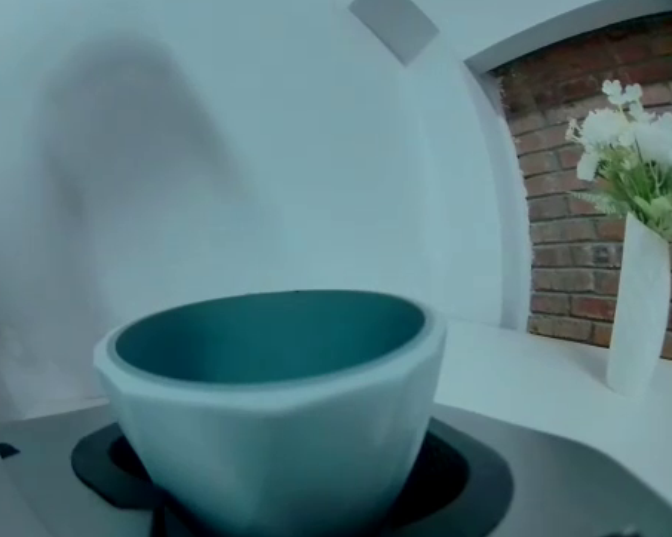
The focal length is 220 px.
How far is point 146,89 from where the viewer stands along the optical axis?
0.205 m

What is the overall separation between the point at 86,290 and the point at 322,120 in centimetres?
48.0

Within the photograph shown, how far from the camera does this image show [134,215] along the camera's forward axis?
0.220 meters

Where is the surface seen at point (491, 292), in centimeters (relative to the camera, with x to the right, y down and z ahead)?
(33.9, 4.9, 45.7)

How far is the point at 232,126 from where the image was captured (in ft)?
0.945

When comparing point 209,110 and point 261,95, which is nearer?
point 209,110

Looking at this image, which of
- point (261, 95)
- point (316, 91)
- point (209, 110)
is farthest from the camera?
point (316, 91)

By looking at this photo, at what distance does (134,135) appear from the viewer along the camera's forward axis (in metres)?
0.206

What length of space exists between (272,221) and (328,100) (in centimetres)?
28.0

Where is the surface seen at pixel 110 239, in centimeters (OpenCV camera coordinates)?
(-29.6, -4.3, 20.3)

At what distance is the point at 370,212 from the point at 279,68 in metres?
0.325

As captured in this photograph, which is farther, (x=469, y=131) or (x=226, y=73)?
(x=469, y=131)

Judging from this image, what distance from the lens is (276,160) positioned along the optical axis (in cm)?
33.1

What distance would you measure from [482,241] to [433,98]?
0.369 m

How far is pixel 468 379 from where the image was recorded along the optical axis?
0.859 ft

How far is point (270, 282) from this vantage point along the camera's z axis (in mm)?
334

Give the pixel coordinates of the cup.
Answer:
(272,399)

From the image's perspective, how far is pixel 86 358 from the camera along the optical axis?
7.09 inches
